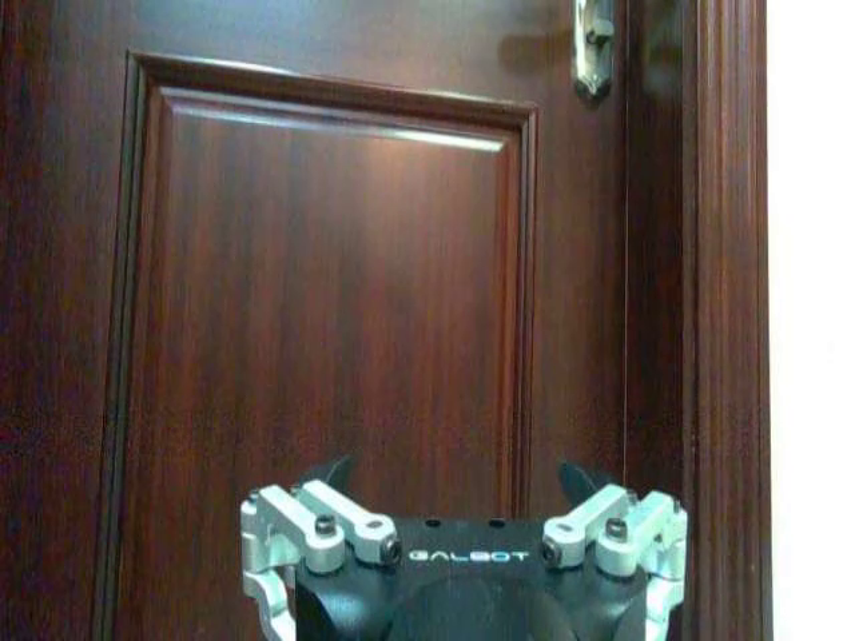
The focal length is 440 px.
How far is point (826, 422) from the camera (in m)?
0.449
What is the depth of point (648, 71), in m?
0.502
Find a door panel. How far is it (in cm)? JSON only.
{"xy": [322, 307], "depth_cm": 48.2}
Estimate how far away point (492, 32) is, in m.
0.523
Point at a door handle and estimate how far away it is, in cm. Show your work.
Location: (591, 48)
Edge pixels: (573, 50), (612, 50)
Size in pixels = 612 - 573 = 39 px
Real size ~ 4.7 cm
Distance from the camera = focal length * real size / size in pixels = 440 * 4.7 / 39 = 53.0 cm
